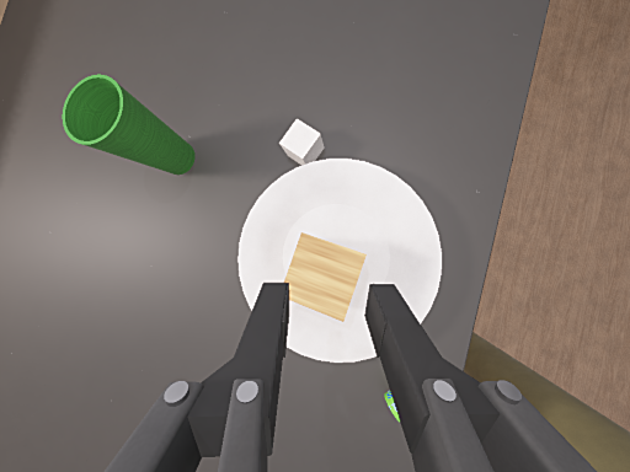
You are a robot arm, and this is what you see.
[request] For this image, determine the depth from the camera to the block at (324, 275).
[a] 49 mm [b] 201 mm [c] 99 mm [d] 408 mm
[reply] [b] 201 mm
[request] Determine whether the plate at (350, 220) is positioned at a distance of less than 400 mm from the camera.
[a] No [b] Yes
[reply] [b] Yes
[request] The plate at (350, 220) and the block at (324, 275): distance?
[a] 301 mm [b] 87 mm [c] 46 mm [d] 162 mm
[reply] [b] 87 mm
